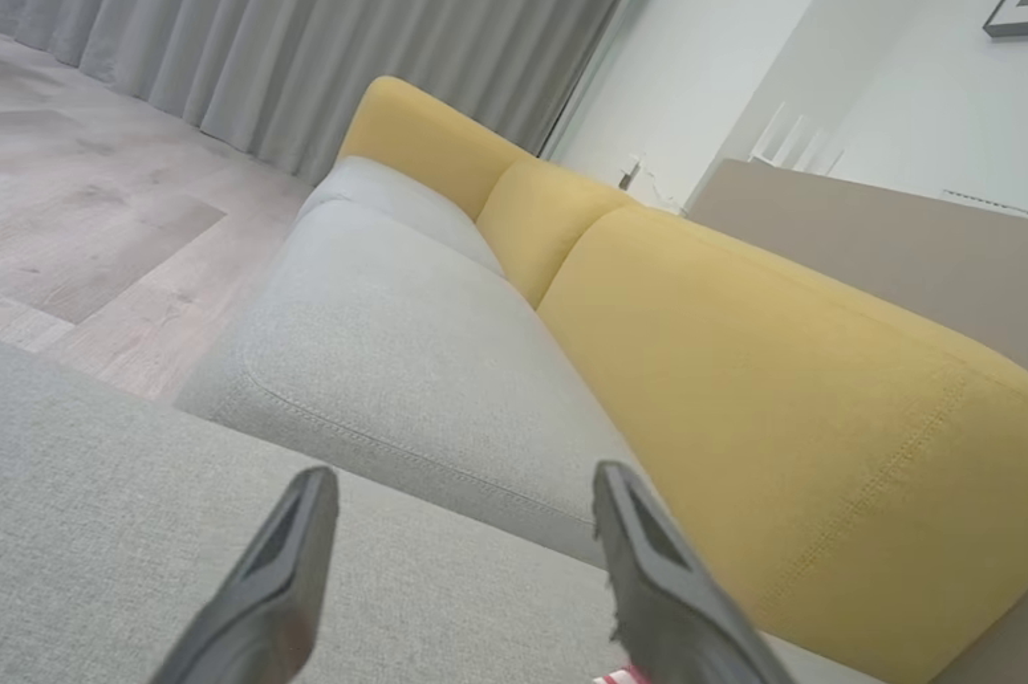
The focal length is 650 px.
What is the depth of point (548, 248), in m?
1.747
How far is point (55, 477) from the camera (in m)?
0.297
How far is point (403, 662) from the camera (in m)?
0.295
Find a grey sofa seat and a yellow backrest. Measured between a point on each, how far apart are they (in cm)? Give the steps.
Grey sofa seat: at (386, 365), depth ≈ 67.5 cm
Yellow backrest: at (869, 464), depth ≈ 64.0 cm
Offset in the image plane ≈ 49.5 cm
Depth offset = 67.5 − 64.0 = 3.5 cm
Distance = √(offset in the image plane² + depth offset²) = √(49.5² + 3.5²) = 49.6 cm
